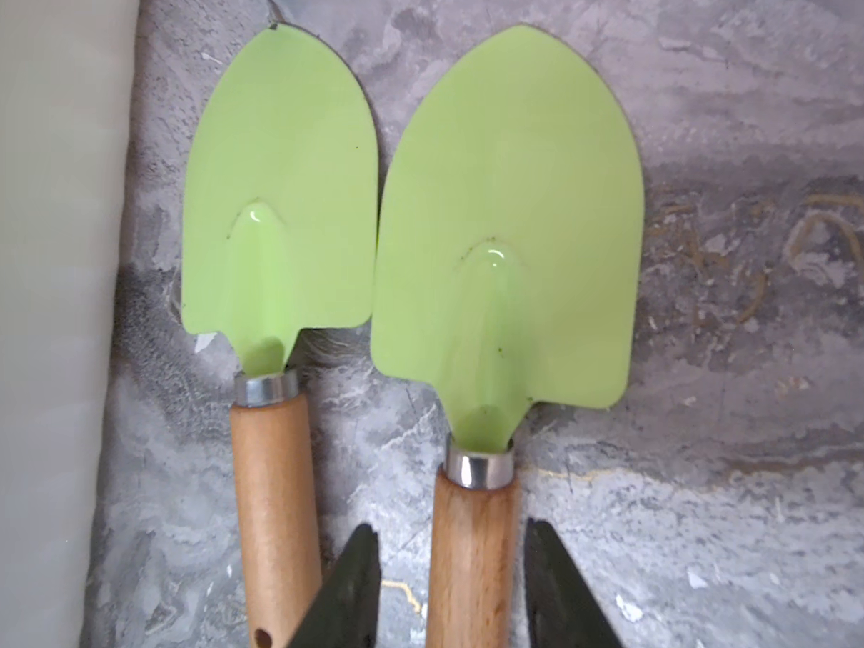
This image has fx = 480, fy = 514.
To center on the handle at column 273, row 454, the arm must translate left.
Seen from the camera, the handle at column 273, row 454 lies at a depth of 13.9 cm.
